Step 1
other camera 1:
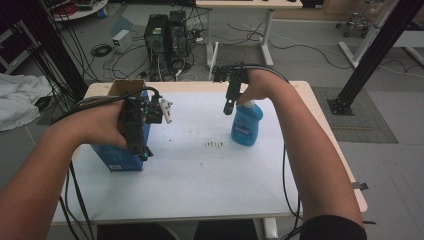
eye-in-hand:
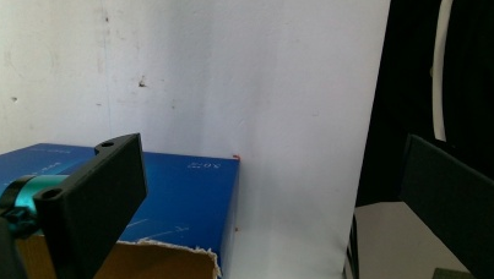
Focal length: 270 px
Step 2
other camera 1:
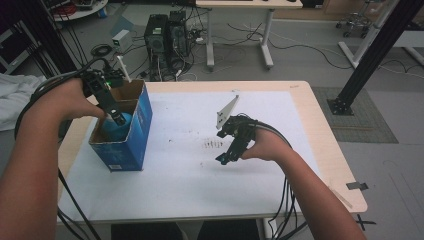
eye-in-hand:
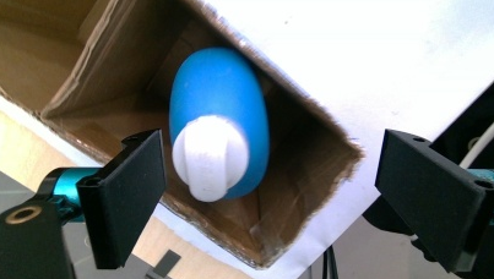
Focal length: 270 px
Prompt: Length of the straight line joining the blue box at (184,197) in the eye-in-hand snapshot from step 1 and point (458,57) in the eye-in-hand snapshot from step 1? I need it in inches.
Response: 14.5

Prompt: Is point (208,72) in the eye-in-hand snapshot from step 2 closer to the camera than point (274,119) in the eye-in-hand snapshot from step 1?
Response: Yes

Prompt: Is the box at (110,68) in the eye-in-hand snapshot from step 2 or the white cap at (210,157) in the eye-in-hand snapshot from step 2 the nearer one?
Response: white cap

